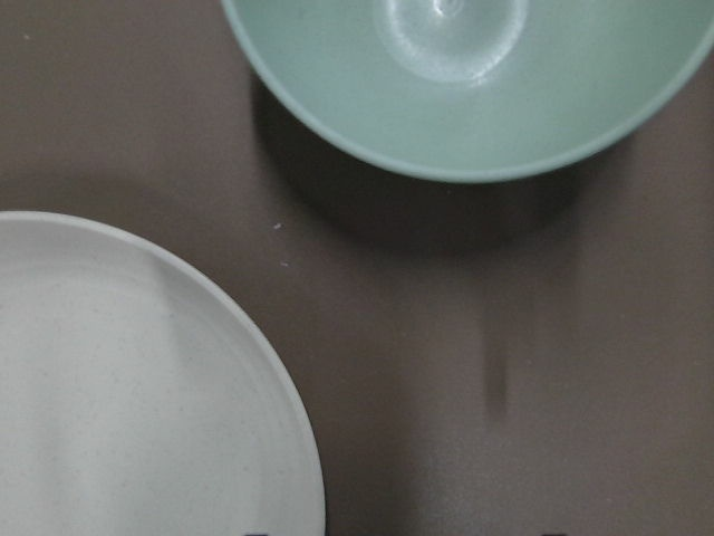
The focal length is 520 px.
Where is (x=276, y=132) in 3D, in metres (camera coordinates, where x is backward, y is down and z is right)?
(-0.187, -0.049, -0.030)

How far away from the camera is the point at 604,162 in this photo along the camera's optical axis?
0.181 metres

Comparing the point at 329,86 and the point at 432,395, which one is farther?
the point at 432,395

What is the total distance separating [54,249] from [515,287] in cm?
16.8

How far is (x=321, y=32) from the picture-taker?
16.5 centimetres

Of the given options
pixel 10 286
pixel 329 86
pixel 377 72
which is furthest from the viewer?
pixel 10 286

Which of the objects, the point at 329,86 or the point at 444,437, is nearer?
the point at 329,86

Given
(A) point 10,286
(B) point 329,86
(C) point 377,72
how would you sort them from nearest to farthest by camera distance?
(B) point 329,86 → (C) point 377,72 → (A) point 10,286

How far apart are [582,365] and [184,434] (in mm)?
150

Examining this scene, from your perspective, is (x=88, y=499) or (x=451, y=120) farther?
(x=88, y=499)

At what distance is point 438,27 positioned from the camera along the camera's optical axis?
0.583 ft

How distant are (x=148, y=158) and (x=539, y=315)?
154 mm

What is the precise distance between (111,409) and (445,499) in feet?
0.432

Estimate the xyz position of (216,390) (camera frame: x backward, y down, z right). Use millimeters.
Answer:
(-193, 46, -53)

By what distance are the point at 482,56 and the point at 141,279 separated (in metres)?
0.146

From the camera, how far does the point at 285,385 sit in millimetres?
169

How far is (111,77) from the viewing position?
0.619 feet

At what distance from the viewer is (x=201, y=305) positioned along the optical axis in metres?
0.183

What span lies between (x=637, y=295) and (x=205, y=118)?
0.168 metres

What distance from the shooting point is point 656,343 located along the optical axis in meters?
0.184

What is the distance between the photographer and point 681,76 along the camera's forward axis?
12.4 centimetres

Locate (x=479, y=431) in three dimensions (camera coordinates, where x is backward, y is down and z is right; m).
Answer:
(-0.191, 0.061, 0.045)

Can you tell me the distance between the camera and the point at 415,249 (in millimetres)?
187
